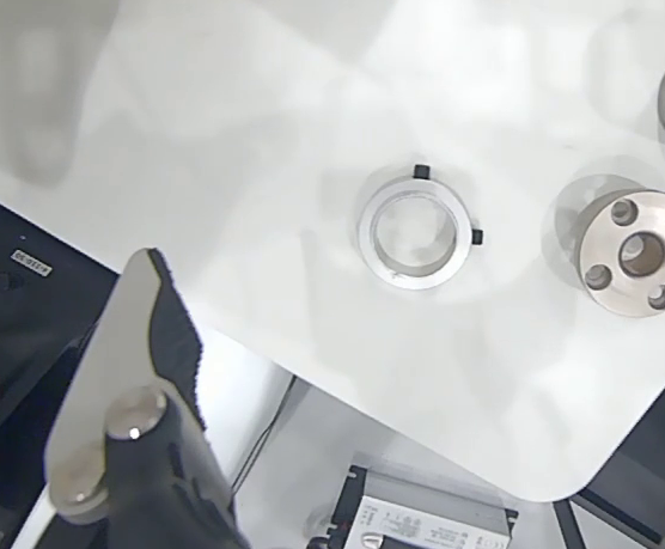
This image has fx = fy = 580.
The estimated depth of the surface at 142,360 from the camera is 10.2 centimeters.
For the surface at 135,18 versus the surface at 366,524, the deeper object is the surface at 366,524.
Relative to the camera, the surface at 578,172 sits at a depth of 23.5 centimeters.
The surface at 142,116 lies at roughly 26.3 centimeters from the camera.
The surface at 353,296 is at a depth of 27.1 centimeters.
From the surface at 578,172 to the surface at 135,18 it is 19.9 centimeters.
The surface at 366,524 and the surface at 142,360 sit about 87.1 centimeters from each other.
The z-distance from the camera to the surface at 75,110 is 26.7 centimeters.
